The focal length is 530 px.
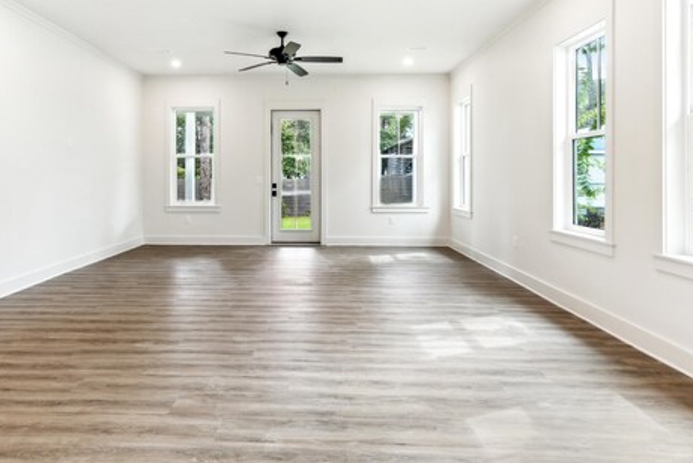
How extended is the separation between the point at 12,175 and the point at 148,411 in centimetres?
369

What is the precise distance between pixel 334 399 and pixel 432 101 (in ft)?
23.0

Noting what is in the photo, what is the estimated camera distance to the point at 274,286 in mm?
5404

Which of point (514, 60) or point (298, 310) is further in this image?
point (514, 60)

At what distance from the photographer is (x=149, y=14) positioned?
5.37 m

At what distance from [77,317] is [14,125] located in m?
2.21

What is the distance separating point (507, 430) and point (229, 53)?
591 centimetres

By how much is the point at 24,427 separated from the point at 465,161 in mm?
7043

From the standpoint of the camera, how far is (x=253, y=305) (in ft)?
14.8

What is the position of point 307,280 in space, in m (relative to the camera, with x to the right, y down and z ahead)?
(-0.43, 0.52, 5.76)

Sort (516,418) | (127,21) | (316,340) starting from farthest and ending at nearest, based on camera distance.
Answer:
(127,21), (316,340), (516,418)

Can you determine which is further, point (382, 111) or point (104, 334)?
point (382, 111)

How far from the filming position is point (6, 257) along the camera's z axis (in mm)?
4835

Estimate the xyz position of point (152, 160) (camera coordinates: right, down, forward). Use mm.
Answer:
(-3254, -1196, 8677)

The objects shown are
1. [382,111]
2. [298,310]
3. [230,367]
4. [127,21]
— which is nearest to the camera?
[230,367]

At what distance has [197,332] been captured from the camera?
369cm

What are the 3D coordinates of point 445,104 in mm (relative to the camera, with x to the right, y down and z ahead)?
(1601, -2079, 8790)

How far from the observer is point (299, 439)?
7.09ft

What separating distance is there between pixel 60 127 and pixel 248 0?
8.72 ft

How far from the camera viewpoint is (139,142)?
27.8 feet

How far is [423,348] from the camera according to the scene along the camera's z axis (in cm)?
343

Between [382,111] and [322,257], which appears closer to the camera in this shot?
[322,257]

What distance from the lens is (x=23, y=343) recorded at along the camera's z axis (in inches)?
133
